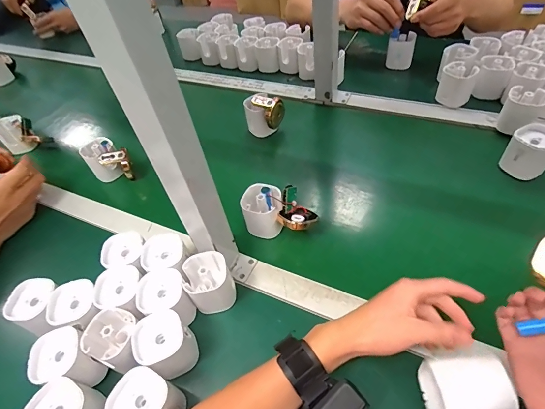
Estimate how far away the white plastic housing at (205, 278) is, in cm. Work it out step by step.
Opposite edges: (208, 251), (208, 314)
True size ≈ 8.2 cm
Size in the image = 314 - 251 = 63 px
Focal length ≈ 340 px
Distance from the camera = focal length · true size / size in the image = 340 · 8.2 / 63 = 44.3 cm
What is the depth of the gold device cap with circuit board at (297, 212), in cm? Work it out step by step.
Opposite edges: (286, 185), (315, 222)
True size ≈ 6.7 cm
Size in the image = √((315 - 286)² + (222 - 185)²) = 47 px
Distance from the camera = focal length · true size / size in the image = 340 · 6.7 / 47 = 48.5 cm
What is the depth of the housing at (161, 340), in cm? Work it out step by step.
Opposite edges: (169, 309), (169, 380)
True size ≈ 8.1 cm
Size in the image = 380 - 309 = 71 px
Distance from the camera = focal length · true size / size in the image = 340 · 8.1 / 71 = 38.8 cm
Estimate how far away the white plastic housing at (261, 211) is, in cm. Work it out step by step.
Opposite edges: (261, 183), (261, 238)
True size ≈ 8.3 cm
Size in the image = 238 - 183 = 55 px
Distance from the camera = focal length · true size / size in the image = 340 · 8.3 / 55 = 51.3 cm
